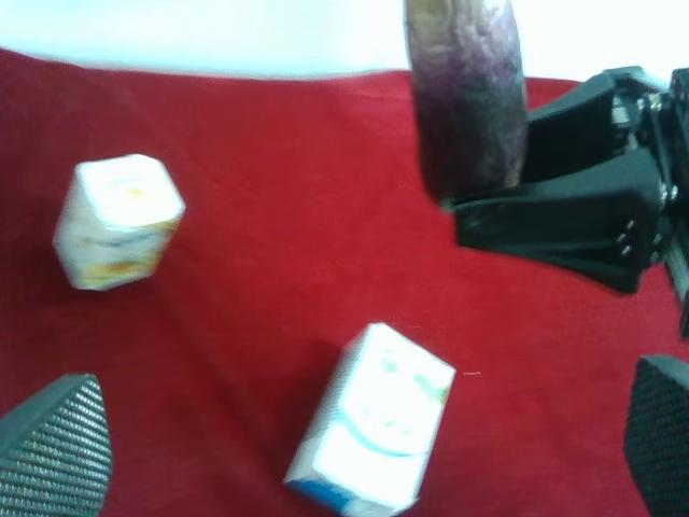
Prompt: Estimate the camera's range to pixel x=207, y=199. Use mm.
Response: Around 500mm.

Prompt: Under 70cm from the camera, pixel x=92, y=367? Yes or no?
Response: yes

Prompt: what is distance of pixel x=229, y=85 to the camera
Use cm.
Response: 58.1cm from the camera.

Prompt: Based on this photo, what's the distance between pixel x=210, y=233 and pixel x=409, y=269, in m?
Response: My estimate is 0.179m.

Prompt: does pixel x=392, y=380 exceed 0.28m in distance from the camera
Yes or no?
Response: yes

